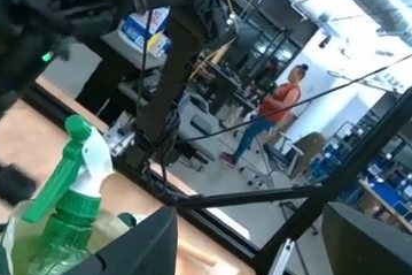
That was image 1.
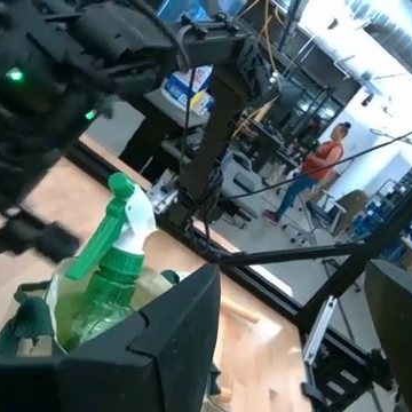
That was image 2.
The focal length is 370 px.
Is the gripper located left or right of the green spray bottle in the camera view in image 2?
right
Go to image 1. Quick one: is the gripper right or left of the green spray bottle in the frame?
right
